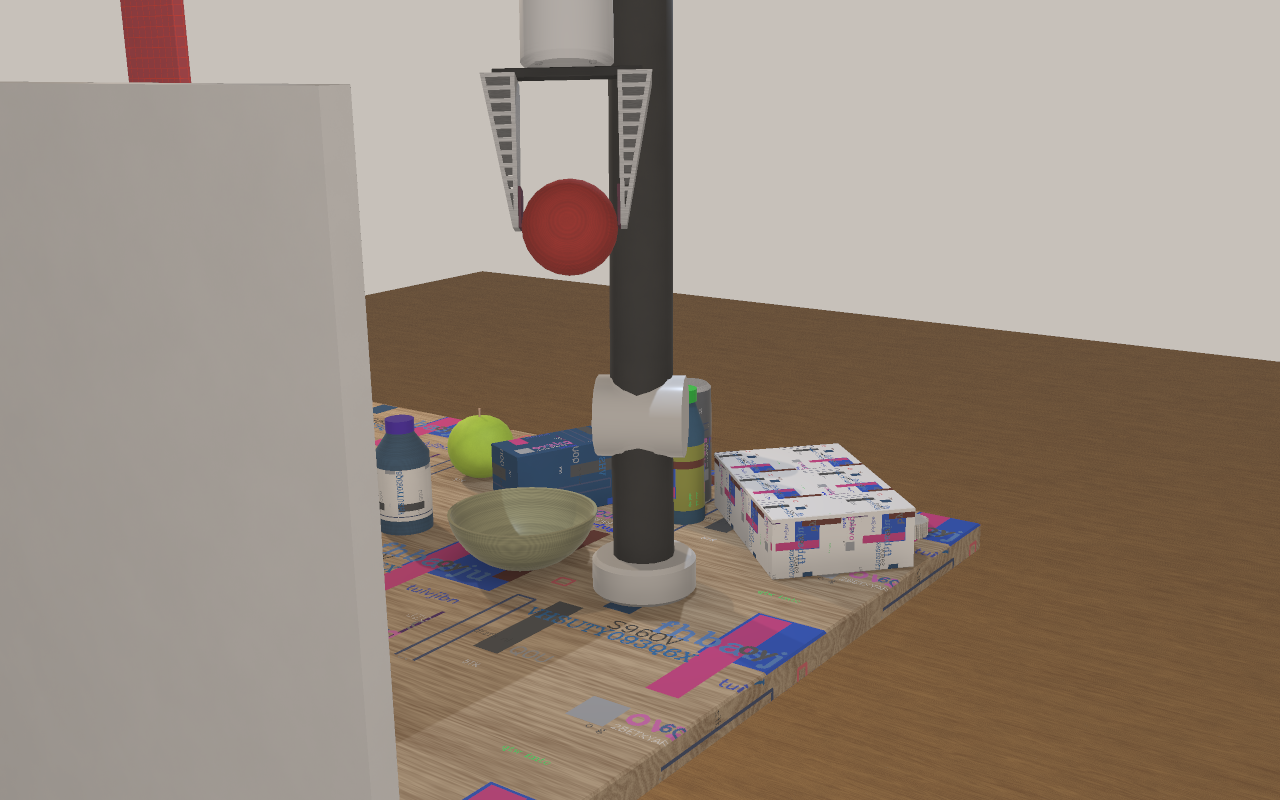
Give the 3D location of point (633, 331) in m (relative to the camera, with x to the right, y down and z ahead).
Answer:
(-0.006, -0.060, 1.201)

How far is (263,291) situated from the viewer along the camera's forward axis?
70.9cm

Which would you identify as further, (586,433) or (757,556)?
(586,433)

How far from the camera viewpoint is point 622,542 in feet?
4.099

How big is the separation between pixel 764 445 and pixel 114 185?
3.669m

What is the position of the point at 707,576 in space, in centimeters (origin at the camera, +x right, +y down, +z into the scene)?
(6.4, 16.7, 130.7)

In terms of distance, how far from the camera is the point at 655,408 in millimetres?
1202

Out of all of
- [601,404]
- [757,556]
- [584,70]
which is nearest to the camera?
[584,70]

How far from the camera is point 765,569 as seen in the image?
1315 millimetres

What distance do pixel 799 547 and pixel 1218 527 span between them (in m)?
2.660

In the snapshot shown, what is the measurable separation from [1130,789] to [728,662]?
1.511 metres

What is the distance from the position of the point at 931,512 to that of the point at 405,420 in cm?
254.1

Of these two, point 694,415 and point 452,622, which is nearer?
point 452,622

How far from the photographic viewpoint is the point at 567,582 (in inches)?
51.13

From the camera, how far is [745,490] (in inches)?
53.92

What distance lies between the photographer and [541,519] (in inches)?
55.41

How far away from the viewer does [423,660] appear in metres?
1.140

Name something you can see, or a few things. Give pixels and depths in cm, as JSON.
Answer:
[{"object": "box", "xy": [813, 511], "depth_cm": 129.9}]
